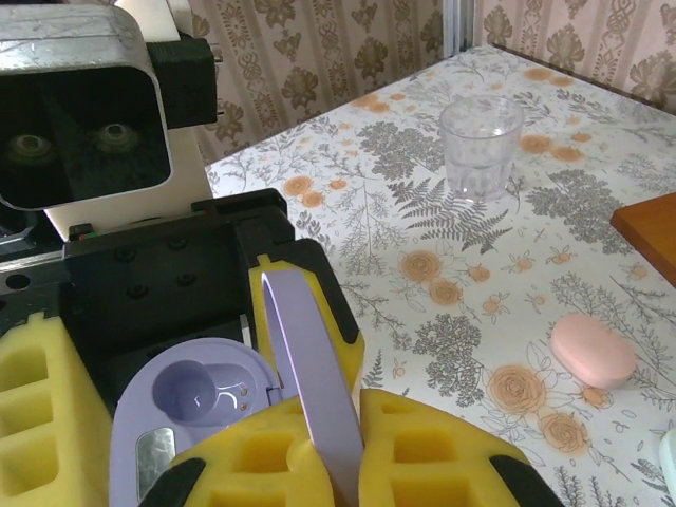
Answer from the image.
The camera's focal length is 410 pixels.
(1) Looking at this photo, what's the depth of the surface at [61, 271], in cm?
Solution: About 12.3cm.
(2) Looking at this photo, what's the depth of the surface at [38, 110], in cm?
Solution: About 8.4cm.
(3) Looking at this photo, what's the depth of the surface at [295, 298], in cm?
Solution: About 8.1cm.
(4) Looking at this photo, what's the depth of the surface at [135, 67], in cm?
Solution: About 8.6cm.
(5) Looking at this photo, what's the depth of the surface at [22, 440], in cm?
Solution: About 9.0cm.
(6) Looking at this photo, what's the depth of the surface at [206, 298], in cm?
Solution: About 14.9cm.
